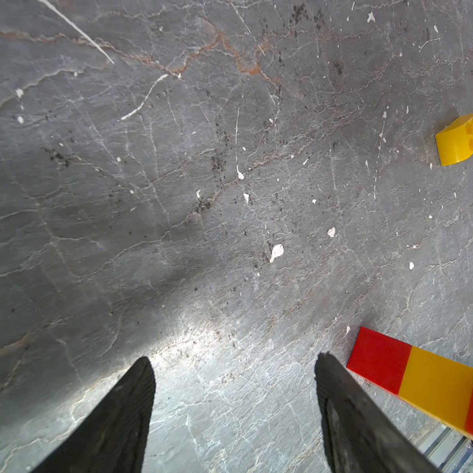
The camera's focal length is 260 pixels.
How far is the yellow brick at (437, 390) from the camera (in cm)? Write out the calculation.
Real size: about 3.1 cm
Edge pixels: (429, 414), (449, 360)
Apparent size = sqrt((449 - 429)^2 + (414 - 360)^2) = 58 px
Distance = focal length * real size / apparent size = 260 * 3.1 / 58 = 13.9 cm
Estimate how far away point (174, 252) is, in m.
0.13
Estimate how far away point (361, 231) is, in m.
0.21
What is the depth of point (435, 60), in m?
0.27
